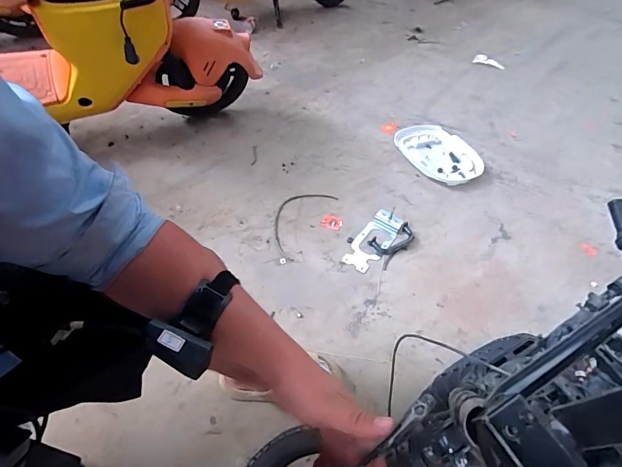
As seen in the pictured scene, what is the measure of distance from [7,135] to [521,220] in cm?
143.8

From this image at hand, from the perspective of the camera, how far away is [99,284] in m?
0.384

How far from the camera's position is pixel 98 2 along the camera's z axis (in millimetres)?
951

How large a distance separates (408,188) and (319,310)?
0.633 meters

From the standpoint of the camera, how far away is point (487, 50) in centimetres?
215.6

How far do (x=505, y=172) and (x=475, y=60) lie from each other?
0.996 metres

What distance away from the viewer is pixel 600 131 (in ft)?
5.711

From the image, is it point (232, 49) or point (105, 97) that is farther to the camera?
point (232, 49)

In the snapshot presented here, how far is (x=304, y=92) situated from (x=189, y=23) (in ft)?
2.068

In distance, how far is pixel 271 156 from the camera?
1.431 meters

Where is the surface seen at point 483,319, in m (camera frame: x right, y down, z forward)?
(0.472, 0.237, 1.040)

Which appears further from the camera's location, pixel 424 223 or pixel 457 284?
pixel 424 223

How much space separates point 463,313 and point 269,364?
85.8cm

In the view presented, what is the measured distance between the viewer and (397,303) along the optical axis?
1.061 m

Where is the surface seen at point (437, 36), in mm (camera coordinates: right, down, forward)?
(766, -1190, 2313)

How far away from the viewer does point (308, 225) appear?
1232 mm

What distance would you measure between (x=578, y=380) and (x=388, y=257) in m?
0.594

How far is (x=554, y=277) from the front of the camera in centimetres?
108.4

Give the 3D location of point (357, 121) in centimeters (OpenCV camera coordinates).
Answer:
(20.0, -48.6, 164.1)

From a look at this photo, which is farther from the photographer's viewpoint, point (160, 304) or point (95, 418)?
point (95, 418)

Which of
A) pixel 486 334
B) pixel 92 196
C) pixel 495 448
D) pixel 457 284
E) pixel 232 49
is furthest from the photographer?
pixel 232 49

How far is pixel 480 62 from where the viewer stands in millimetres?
2141

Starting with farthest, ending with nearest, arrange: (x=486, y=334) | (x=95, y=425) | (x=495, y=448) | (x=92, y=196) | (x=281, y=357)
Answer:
(x=486, y=334) > (x=95, y=425) > (x=281, y=357) > (x=92, y=196) > (x=495, y=448)
